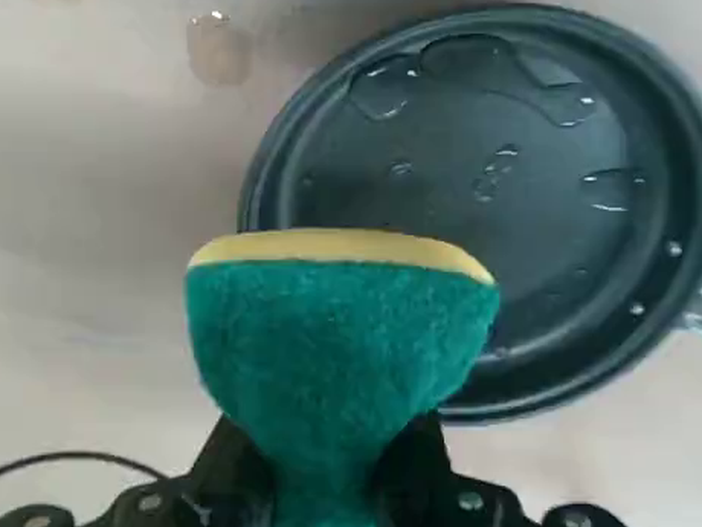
The distance of the black pan @ (489, 197) from the sponge @ (339, 359) is about 117 millimetres.
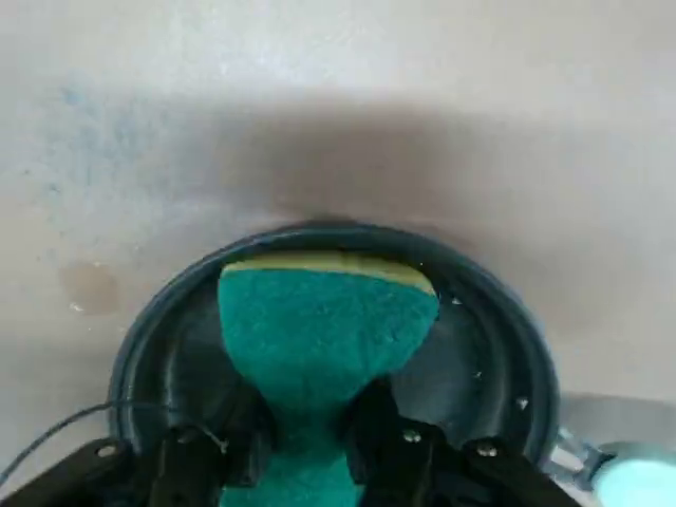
The distance of pixel (558, 106) from the black pan @ (486, 364) is about 101 millimetres.
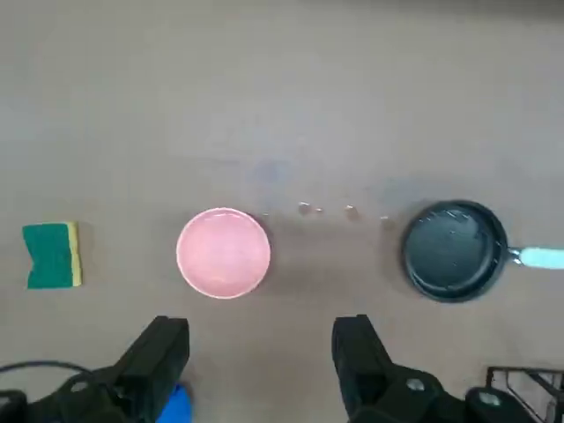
The distance of pixel (404, 127) from the pink bowl @ (224, 252) is about 341 millimetres.
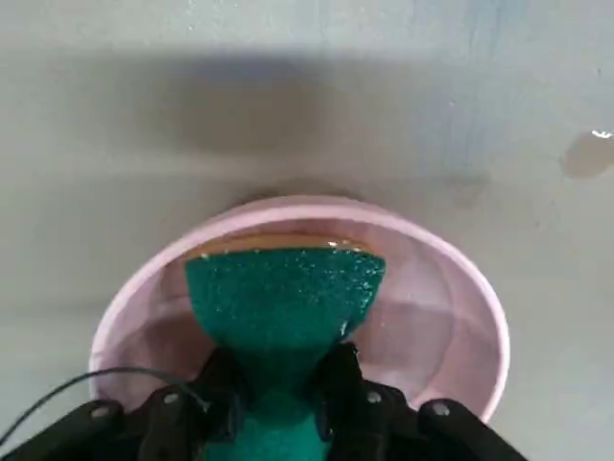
The distance of the sponge @ (284, 299) from pixel (436, 178) is about 80 millimetres.
